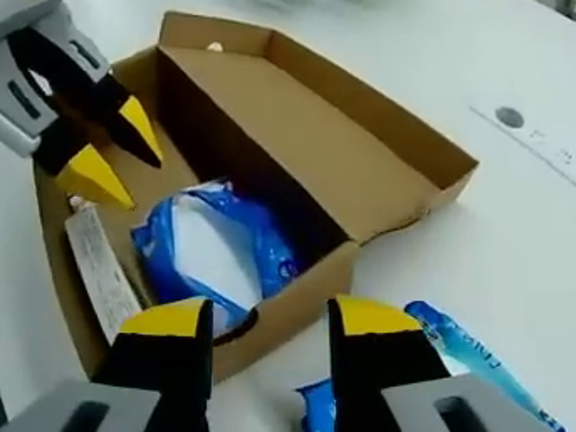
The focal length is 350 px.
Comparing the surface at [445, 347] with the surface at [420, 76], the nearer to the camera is the surface at [445, 347].
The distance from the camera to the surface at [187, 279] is 199 millimeters.
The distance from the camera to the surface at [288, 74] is 392 millimeters.
